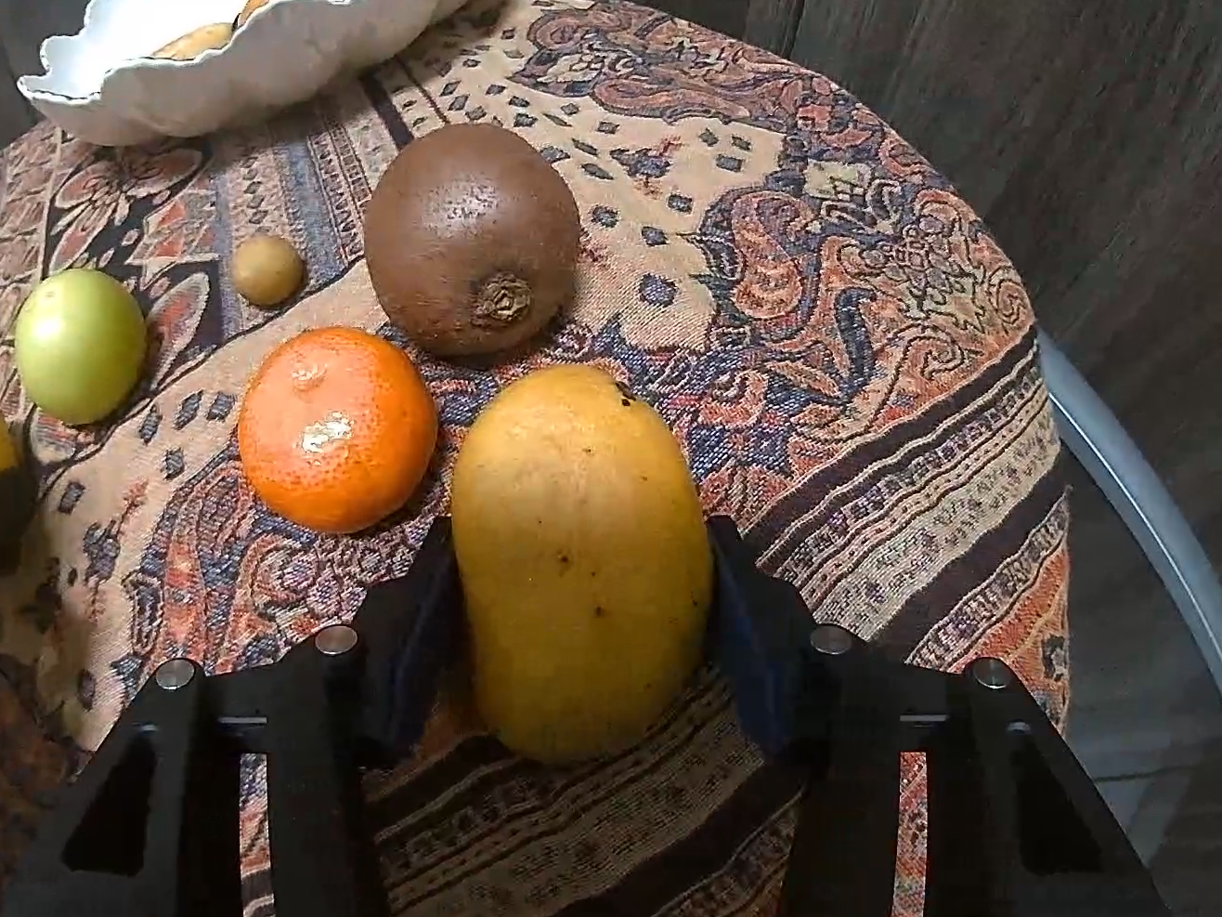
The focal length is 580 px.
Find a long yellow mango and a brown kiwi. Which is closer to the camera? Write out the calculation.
Long yellow mango: at (583, 558), depth ≈ 9.1 cm
Brown kiwi: at (472, 238), depth ≈ 12.1 cm
Depths: 9.1 < 12.1
Closer: long yellow mango
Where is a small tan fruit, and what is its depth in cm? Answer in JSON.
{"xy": [269, 270], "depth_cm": 15.3}
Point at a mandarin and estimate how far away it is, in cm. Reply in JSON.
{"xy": [337, 428], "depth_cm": 10.5}
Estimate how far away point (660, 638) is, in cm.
8.9
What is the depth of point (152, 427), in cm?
13.8
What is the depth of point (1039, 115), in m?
0.17
